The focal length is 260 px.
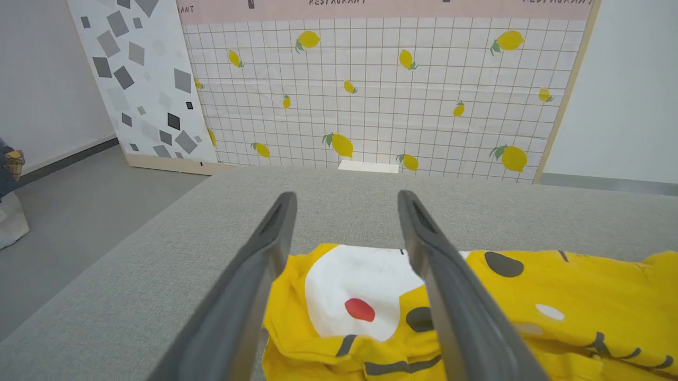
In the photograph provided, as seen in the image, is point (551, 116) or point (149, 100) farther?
point (149, 100)

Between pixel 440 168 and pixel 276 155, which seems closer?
pixel 440 168

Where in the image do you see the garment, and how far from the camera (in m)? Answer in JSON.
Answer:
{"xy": [523, 296], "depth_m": 0.197}

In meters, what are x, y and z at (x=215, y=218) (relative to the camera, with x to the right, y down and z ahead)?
(-0.163, 0.051, 0.345)

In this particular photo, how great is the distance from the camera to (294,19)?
0.802 meters

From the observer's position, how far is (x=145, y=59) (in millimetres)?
973

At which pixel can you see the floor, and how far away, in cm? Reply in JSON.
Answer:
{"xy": [63, 211], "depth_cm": 98.4}

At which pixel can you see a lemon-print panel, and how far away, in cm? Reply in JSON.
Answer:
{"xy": [382, 90], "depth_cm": 84.5}

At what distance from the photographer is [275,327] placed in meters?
0.172

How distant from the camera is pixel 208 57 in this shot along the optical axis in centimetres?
92.2

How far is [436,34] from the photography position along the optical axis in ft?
2.413

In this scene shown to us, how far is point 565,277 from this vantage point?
0.208 meters

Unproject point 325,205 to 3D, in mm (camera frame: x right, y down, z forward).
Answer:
(-16, 34, 353)

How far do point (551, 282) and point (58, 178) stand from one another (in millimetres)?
1876

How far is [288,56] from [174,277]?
2.595 ft

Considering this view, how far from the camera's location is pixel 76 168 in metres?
1.323

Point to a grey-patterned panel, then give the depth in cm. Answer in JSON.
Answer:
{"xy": [143, 80], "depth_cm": 102.0}

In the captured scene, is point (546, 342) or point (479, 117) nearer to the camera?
point (546, 342)

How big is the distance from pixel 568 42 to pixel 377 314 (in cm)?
90.0

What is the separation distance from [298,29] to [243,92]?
30.9 centimetres

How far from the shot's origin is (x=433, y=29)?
2.403 feet
